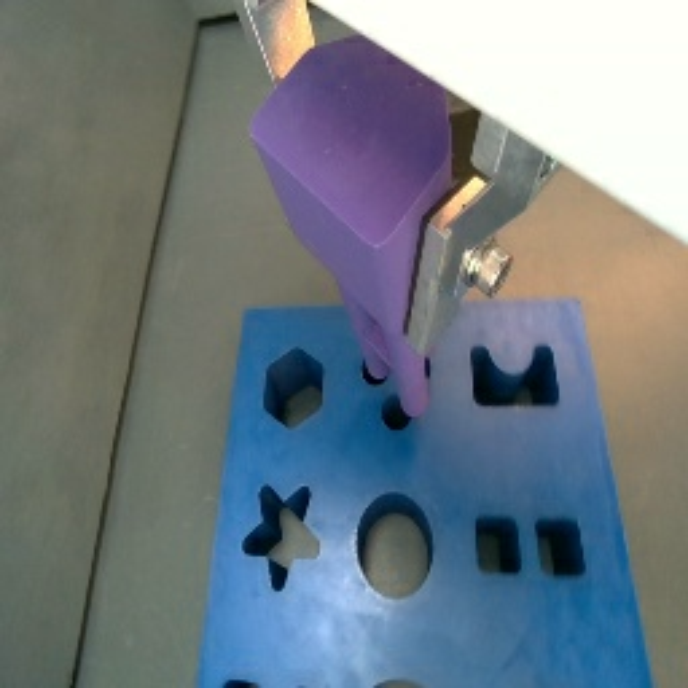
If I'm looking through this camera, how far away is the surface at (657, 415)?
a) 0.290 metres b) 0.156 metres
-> a)
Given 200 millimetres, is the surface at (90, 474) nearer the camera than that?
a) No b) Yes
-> a)
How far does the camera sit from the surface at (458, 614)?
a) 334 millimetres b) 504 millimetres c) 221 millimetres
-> c)
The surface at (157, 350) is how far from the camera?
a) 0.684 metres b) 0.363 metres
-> b)
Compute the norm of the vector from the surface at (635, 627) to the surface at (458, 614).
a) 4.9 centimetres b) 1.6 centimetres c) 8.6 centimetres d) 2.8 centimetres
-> c)
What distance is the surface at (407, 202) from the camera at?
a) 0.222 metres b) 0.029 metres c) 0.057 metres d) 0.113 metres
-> d)
